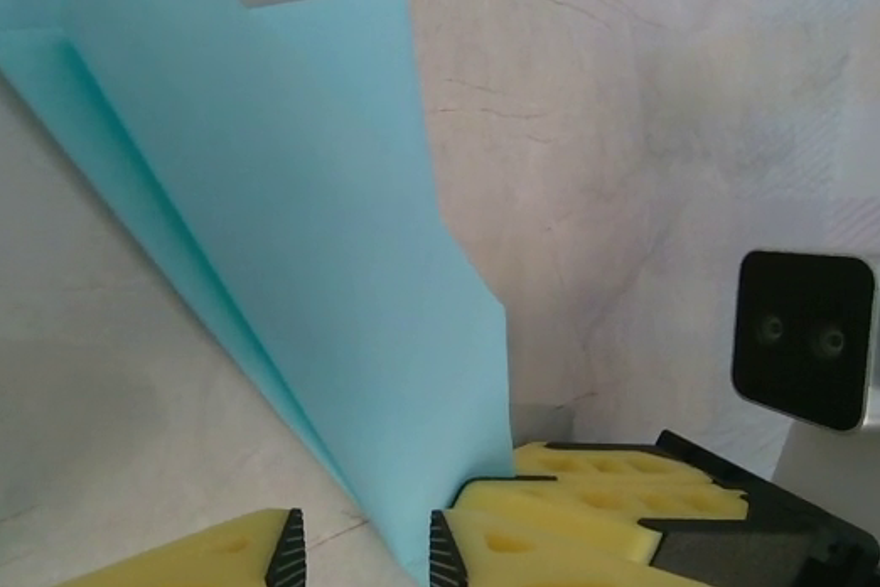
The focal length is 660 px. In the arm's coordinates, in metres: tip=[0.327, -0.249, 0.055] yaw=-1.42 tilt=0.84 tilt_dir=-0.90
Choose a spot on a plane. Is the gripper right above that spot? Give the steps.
Plane: pixel (289, 258)
Where the gripper would land: (224, 477)
Error right in the image ≈ 0.007 m
Error up in the image ≈ 0.039 m
Image right, in the arm's axes = (cos(yaw), sin(yaw)) = (cos(-1.42), sin(-1.42)) = (0.150, -0.989)
Image up, in the arm's axes = (-sin(yaw), cos(yaw)) = (0.989, 0.150)
Move = error right × image right + error up × image up = 0.007 × (0.150, -0.989) + 0.039 × (0.989, 0.150) = (0.040, -0.001) m
Goal = tip + move = (0.327, -0.249) + (0.040, -0.001) = (0.367, -0.250) m
Length of the move = √(0.040² + (-0.001)²) = 0.040 m
Lined up (within 0.02 m)? 0.040 ≥ 0.02, so no
